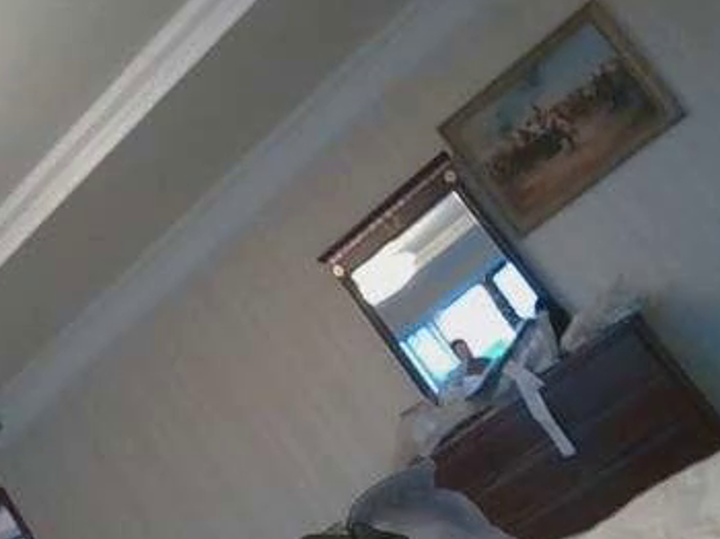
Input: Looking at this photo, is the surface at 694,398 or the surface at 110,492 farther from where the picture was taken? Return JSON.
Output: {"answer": "surface at 110,492"}
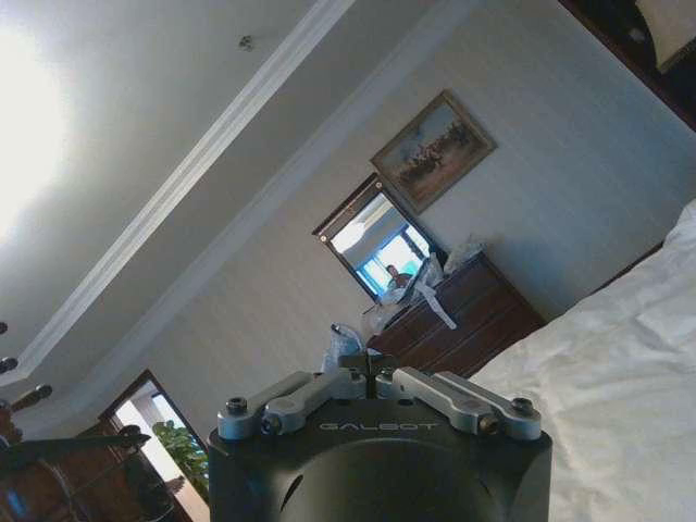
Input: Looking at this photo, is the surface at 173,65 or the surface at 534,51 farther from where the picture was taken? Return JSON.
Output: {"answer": "surface at 534,51"}
